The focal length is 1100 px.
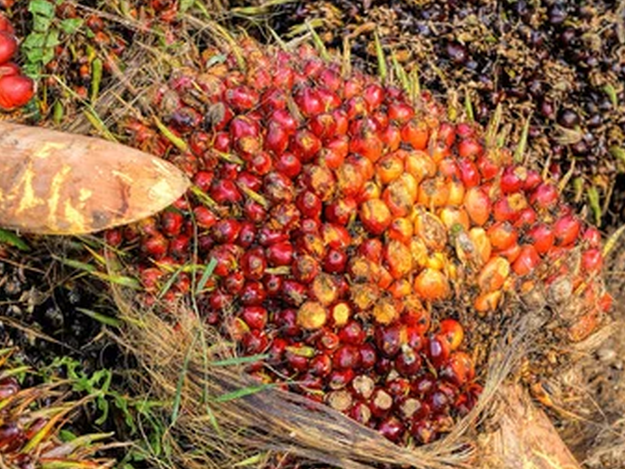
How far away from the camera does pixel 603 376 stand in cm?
332

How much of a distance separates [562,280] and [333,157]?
2.11 feet

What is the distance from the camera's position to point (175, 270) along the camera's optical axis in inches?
103

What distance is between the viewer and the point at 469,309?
8.59ft

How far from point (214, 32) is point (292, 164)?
603 millimetres

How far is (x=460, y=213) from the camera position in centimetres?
266

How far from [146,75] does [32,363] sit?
796 millimetres

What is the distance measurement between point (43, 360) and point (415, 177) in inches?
42.1

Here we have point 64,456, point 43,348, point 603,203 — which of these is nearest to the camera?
point 64,456

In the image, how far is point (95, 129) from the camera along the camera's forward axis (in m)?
2.76

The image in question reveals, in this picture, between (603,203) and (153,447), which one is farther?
(603,203)

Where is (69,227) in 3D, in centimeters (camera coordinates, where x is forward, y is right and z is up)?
(242, -53, 1)

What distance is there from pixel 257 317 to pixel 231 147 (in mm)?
412

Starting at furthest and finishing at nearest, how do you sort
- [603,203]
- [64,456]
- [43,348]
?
[603,203] > [43,348] > [64,456]

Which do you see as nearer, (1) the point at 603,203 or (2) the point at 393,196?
(2) the point at 393,196

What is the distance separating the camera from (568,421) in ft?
10.3

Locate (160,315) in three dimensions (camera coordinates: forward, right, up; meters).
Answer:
(2.63, -0.36, -0.19)

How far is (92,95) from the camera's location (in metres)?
2.88

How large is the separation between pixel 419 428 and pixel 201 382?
52 cm

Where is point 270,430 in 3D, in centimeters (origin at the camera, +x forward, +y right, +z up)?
(252, -10, -45)

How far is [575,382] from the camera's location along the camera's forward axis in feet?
9.57

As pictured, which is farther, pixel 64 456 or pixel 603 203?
pixel 603 203

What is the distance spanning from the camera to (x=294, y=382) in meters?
2.52
